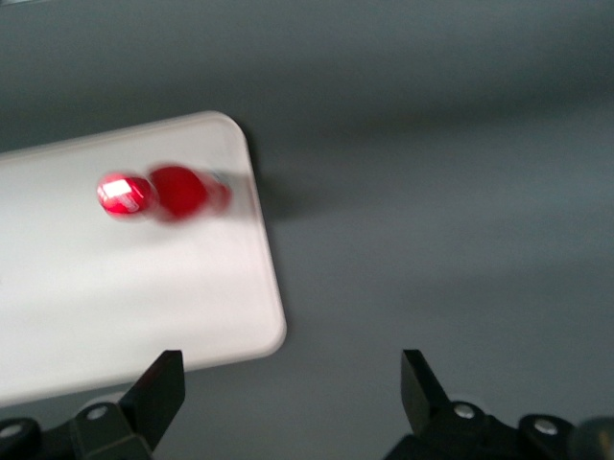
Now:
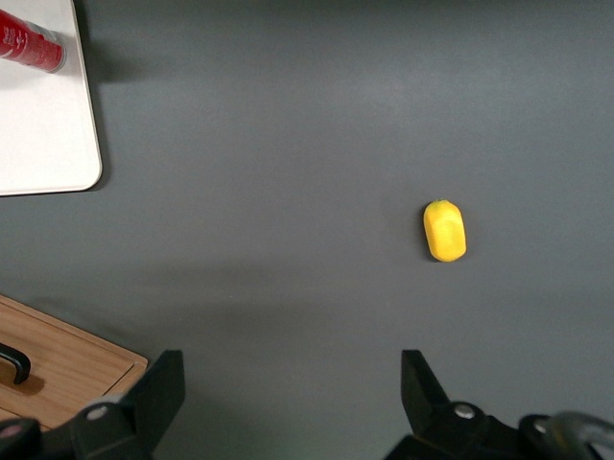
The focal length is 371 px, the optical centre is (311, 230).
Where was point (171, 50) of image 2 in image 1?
[358, 175]
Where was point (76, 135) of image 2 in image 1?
[248, 285]
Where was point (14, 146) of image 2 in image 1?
[175, 306]
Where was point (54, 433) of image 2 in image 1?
on the gripper
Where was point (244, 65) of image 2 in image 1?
[445, 182]
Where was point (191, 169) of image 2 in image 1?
[389, 305]
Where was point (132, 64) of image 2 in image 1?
[313, 196]
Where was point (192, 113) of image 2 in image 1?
[387, 242]
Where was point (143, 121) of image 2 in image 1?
[328, 258]
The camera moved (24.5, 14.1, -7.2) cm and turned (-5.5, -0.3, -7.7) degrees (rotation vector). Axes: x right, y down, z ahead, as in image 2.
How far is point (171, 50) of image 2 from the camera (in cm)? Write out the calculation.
In image 1: (358, 175)
Lens distortion: small
Without the rotation = (358, 175) rotated by (5.5, 0.3, 7.7) degrees = (370, 145)
Disparity in x = 370 - 171 = 199 px
Pixels from centre = 370 - 311 = 59 px
Depth = (focal length × move right - pixels from centre × move ahead) / disparity = (371 × 24.5 - 59 × (-7.2)) / 199 = (9089.5 - (-424.8)) / 199 = 9514.3 / 199 = 47.8 cm
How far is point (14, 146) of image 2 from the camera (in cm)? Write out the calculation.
In image 1: (175, 306)
Lens distortion: small
Without the rotation = (175, 306) rotated by (5.5, 0.3, 7.7) degrees = (172, 251)
Disparity in x = 172 - 14 = 158 px
Pixels from centre = 172 - 311 = -139 px
Depth = (focal length × move right - pixels from centre × move ahead) / disparity = (371 × 24.5 - (-139) × (-7.2)) / 158 = (9089.5 - 1000.8) / 158 = 8088.7 / 158 = 51.2 cm
